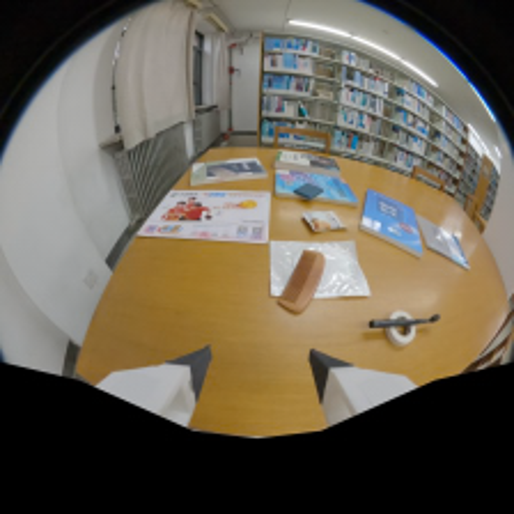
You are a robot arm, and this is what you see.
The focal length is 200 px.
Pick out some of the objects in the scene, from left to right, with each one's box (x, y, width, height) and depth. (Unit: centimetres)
magazine: [138, 190, 133, 53]; 48.2 cm
magazine: [190, 158, 78, 28]; 68.1 cm
clear plastic bag: [271, 241, 98, 57]; 35.6 cm
blue book: [275, 170, 83, 37]; 58.0 cm
magazine: [275, 151, 65, 26]; 71.9 cm
brown wooden comb: [278, 250, 48, 64]; 35.8 cm
dark blue square object: [294, 184, 30, 16]; 55.6 cm
small snack packet: [303, 211, 43, 21]; 46.4 cm
blue book: [360, 190, 62, 67]; 50.5 cm
white tape roll: [386, 312, 29, 34]; 25.3 cm

